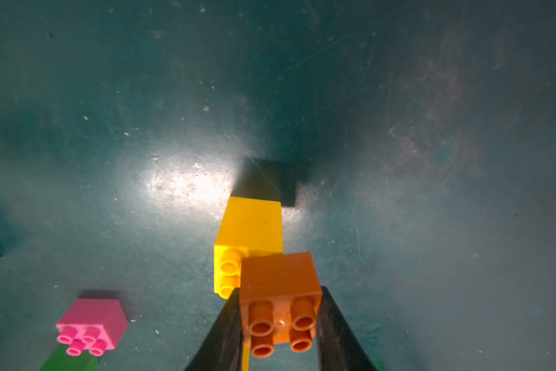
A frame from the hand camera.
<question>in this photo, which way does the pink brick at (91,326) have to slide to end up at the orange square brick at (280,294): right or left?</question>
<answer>right</answer>
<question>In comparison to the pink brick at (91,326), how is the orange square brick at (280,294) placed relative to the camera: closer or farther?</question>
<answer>closer</answer>
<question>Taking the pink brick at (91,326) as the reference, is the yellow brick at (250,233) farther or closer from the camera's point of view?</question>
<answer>closer</answer>
